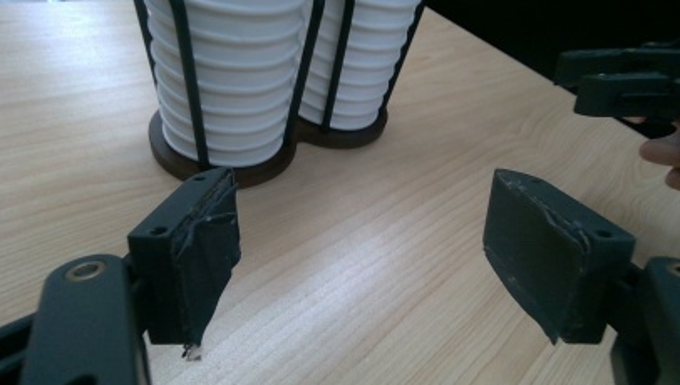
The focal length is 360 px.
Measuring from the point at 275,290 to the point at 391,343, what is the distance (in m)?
0.072

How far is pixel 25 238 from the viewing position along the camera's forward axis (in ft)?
0.640

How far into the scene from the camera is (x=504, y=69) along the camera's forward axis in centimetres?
51.4

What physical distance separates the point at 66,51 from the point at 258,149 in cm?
21.7

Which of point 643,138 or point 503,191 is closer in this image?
point 503,191

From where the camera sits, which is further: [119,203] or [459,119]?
[459,119]

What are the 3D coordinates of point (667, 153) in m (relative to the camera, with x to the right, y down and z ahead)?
(0.236, -0.028, 0.260)

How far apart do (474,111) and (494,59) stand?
0.176 m

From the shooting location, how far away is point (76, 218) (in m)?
0.210

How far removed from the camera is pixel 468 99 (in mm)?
424

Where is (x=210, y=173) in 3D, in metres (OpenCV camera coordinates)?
(-0.035, -0.005, 0.098)

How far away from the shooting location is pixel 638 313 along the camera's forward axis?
0.215 ft

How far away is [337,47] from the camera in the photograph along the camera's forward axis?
0.247m

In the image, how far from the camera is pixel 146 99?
0.297 meters

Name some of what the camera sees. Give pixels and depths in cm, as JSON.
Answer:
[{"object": "cup stacks", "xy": [236, 77], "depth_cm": 20.1}]

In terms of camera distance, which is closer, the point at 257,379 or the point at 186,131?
the point at 257,379

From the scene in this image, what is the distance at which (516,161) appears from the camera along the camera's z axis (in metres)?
0.360

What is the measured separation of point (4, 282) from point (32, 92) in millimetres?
165
